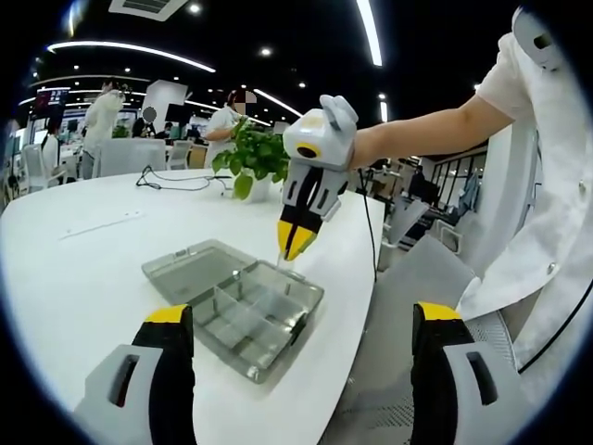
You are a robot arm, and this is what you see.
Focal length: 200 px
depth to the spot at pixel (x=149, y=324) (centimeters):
6.1
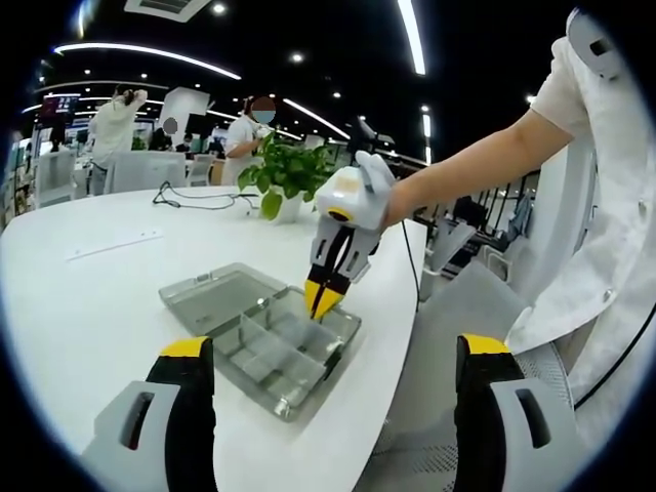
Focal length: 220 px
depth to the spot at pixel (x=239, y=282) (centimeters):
31.3
